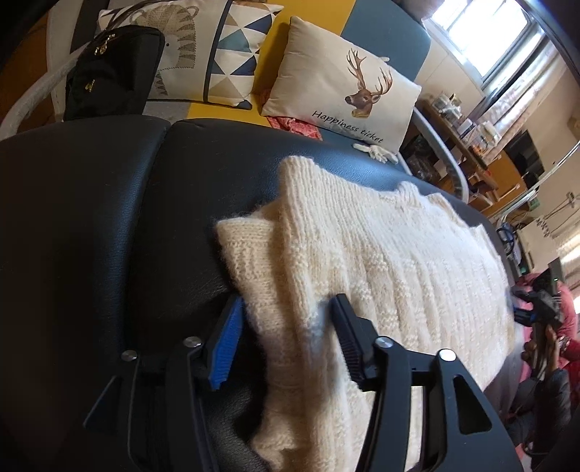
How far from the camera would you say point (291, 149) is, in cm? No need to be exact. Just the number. 21
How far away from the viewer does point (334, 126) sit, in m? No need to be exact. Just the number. 0.59
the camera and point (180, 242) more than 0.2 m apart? no
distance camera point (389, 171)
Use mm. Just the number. 270
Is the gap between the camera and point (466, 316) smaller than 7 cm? no
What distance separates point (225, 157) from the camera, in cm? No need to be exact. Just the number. 18
